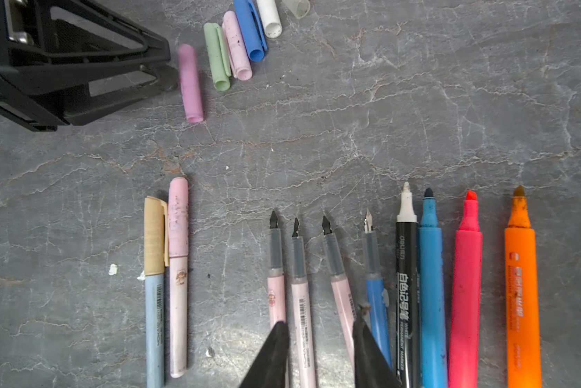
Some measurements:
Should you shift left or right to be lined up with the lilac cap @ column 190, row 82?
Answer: Left
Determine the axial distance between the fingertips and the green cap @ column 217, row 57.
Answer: 16.4 cm
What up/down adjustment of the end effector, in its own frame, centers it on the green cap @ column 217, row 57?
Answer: 10.1 cm up
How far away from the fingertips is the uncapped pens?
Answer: 8.9 cm
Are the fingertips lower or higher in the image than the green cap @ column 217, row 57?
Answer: Lower
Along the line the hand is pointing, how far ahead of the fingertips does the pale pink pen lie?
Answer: 4.8 cm
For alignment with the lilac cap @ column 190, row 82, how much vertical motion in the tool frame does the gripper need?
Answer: 8.4 cm up
